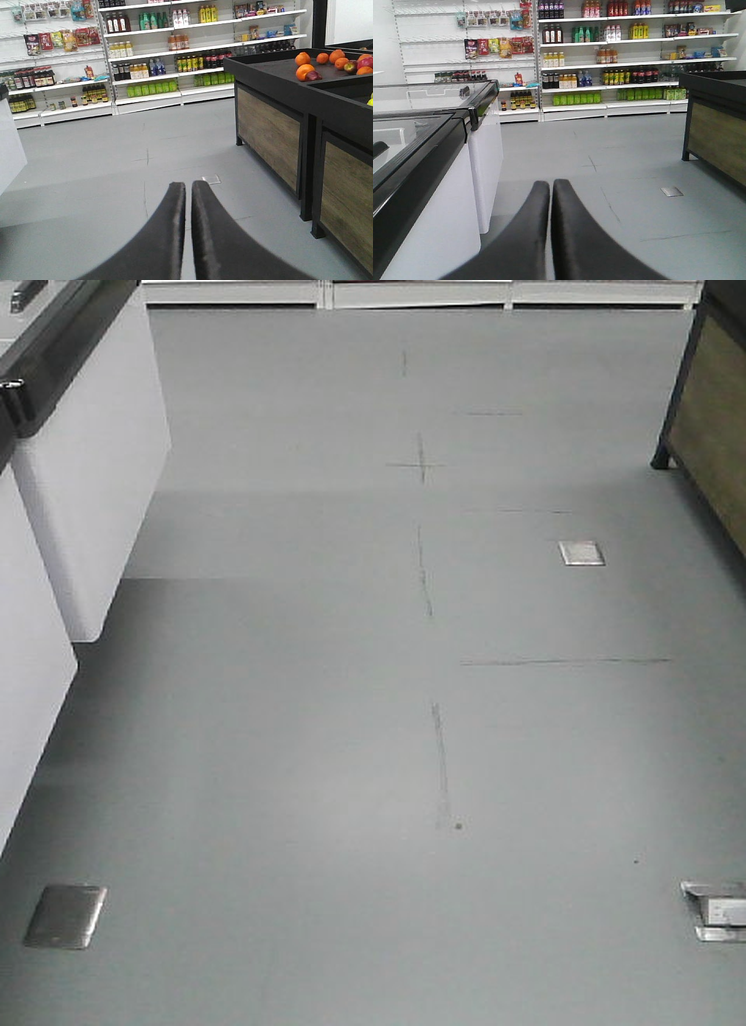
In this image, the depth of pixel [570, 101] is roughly 14 ft.
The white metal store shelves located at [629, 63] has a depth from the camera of 13 ft.
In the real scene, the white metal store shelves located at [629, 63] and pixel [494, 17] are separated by 6 ft, point to point.
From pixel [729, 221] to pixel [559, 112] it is 9 ft.
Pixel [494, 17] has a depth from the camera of 13 ft.
